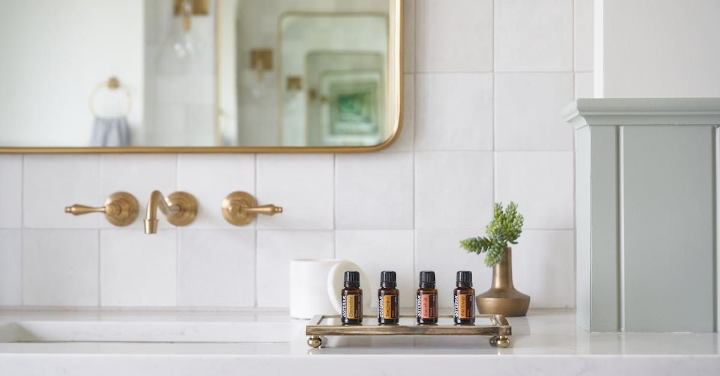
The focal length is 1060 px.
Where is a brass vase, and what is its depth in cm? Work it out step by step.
Position in the image: (503, 292)
Edge pixels: (501, 314), (506, 247)
Size in the image = sqrt((506 - 501)^2 + (314 - 247)^2) = 67 px
Physical size ≈ 9.9 cm
Depth = focal length * physical size / size in the image = 1060 * 9.9 / 67 = 156.6 cm
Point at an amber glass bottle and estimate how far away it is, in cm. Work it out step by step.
Position in the image: (388, 300)
Edge pixels: (388, 271), (388, 324)
Size in the image = 324 - 271 = 53 px
Physical size ≈ 6.9 cm
Depth = focal length * physical size / size in the image = 1060 * 6.9 / 53 = 138.0 cm
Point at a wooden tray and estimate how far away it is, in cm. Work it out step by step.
Position in the image: (409, 328)
Edge pixels: (305, 328), (511, 329)
Size in the image = sqrt((511 - 305)^2 + (329 - 328)^2) = 206 px
Physical size ≈ 26.1 cm
Depth = focal length * physical size / size in the image = 1060 * 26.1 / 206 = 134.3 cm
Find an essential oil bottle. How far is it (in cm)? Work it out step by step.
Position in the image: (351, 300)
Edge pixels: (351, 324), (352, 271)
Size in the image = sqrt((352 - 351)^2 + (324 - 271)^2) = 53 px
Physical size ≈ 6.8 cm
Depth = focal length * physical size / size in the image = 1060 * 6.8 / 53 = 136.0 cm
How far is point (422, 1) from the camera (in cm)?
168.6
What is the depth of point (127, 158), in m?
1.70
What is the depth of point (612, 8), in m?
1.56
